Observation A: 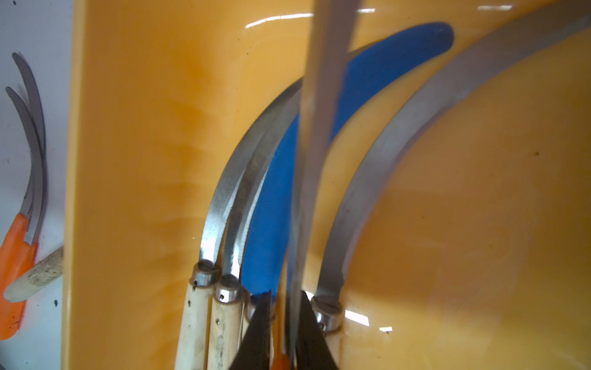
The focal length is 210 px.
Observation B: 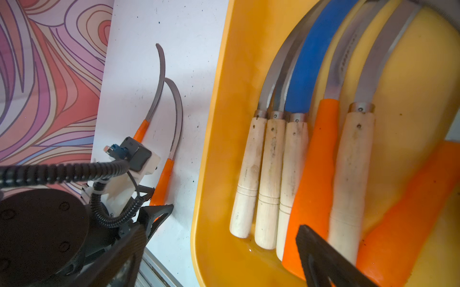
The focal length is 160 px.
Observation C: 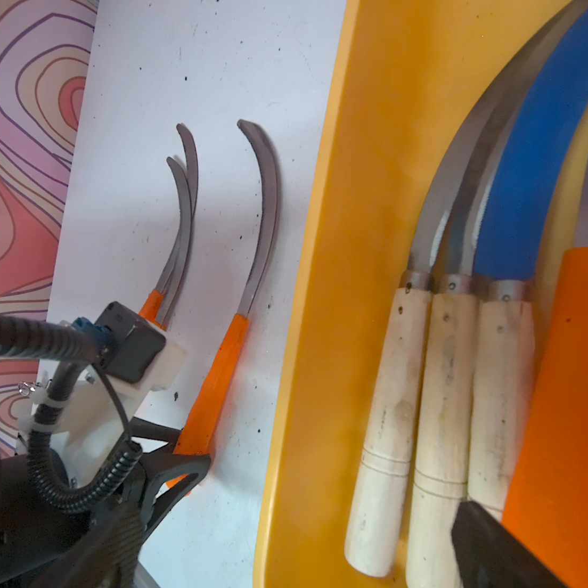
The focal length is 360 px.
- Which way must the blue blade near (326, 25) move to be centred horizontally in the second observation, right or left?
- left
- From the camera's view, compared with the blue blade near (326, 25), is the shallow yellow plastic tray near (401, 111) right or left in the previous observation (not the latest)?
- right
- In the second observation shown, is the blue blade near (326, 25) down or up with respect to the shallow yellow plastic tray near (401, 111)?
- up
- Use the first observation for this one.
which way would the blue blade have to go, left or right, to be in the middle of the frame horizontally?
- left
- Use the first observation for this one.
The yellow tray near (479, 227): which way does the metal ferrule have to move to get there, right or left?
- right
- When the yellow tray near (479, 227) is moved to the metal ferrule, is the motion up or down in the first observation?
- down
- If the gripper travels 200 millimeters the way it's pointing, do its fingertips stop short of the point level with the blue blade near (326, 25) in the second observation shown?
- no
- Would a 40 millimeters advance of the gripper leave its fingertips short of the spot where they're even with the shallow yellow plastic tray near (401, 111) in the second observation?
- yes
